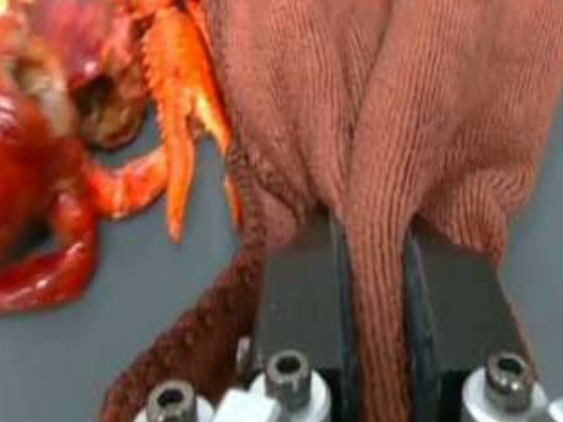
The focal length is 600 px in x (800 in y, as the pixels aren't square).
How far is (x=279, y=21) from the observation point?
0.141 m

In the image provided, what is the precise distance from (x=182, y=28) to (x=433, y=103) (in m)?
0.075

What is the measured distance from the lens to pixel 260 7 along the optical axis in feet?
0.477

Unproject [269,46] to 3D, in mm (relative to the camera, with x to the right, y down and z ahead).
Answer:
(-2, -29, 141)

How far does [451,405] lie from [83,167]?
10.4 centimetres

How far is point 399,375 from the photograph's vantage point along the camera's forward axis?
10.6 cm

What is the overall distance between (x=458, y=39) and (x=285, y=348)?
72 mm

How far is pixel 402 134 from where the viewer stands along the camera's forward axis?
123 mm

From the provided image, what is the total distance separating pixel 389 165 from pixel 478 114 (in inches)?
1.29

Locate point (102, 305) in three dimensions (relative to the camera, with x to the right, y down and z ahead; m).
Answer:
(-0.041, 0.016, 0.138)

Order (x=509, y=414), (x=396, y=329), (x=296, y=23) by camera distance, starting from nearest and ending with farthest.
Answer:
(x=509, y=414), (x=396, y=329), (x=296, y=23)

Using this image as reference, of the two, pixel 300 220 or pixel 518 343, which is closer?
pixel 518 343

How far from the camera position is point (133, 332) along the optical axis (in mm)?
135

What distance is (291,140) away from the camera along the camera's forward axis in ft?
0.444

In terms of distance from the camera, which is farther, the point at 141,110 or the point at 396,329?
the point at 141,110

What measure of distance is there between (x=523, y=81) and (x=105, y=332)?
111 millimetres

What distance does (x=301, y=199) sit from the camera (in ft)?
0.438

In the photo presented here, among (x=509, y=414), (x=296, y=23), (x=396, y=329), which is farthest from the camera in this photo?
(x=296, y=23)

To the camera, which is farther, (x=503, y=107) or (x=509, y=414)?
(x=503, y=107)

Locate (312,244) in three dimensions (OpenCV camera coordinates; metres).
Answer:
(0.006, 0.005, 0.114)

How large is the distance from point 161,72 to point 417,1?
2.74 inches

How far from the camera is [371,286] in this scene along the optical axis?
0.369 feet

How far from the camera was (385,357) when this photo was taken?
0.107m
